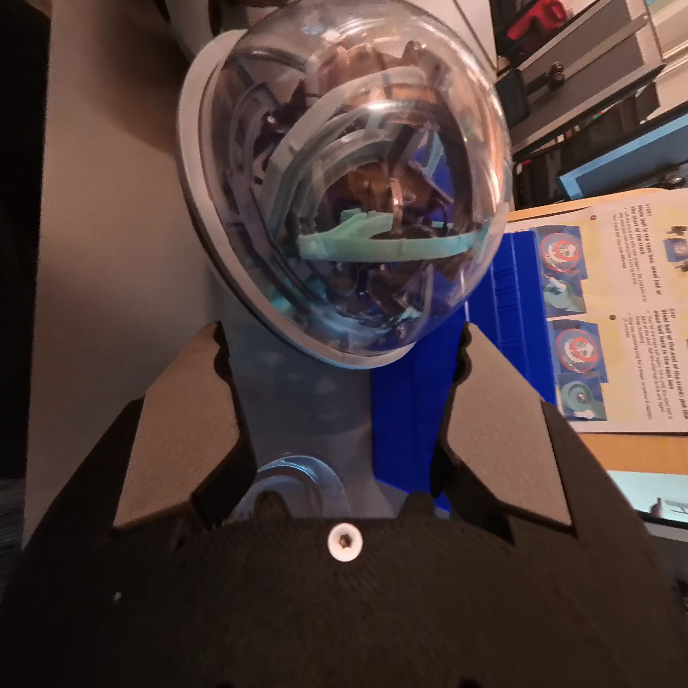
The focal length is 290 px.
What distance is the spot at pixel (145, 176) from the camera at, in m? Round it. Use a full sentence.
From the viewpoint of this photo, the spot at pixel (145, 176) is 0.17 meters away.
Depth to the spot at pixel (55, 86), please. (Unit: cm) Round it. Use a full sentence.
From the lens, the spot at pixel (55, 86) is about 15 centimeters away.
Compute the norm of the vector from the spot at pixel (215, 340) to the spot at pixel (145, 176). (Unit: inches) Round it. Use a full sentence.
The distance of the spot at pixel (215, 340) from the spot at pixel (145, 176) is about 5 inches.
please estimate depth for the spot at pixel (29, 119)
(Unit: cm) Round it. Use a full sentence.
The spot at pixel (29, 119) sits 26 centimeters from the camera.
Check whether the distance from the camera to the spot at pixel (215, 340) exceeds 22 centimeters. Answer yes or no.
No.
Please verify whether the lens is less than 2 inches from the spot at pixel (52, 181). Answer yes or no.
No.
